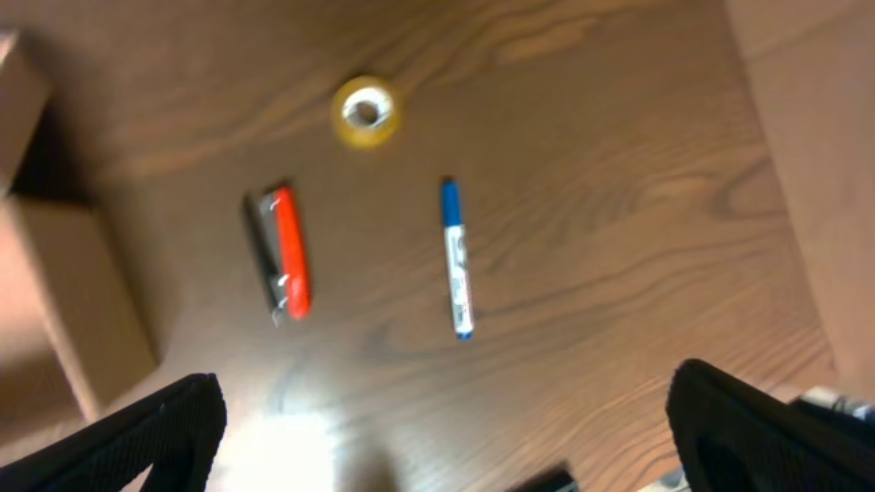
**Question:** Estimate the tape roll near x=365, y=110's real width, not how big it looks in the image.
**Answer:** 58 mm

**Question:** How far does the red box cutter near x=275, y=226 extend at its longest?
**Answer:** 105 mm

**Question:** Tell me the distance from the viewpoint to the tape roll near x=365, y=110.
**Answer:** 388 mm

